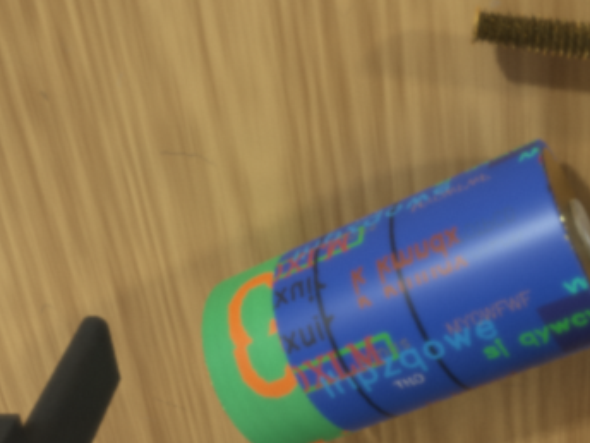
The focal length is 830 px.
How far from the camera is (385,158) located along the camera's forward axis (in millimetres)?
143

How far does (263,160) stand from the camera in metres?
0.149

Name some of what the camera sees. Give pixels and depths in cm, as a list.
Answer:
- battery [410, 306]: 11.9 cm

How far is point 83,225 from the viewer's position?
16.4 centimetres

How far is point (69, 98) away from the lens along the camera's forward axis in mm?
152

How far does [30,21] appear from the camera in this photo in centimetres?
14.7

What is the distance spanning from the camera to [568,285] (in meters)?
0.110

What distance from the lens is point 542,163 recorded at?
11.6cm

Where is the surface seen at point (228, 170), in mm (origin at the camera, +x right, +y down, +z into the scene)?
(-12, -9, 151)

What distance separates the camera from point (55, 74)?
0.495 ft
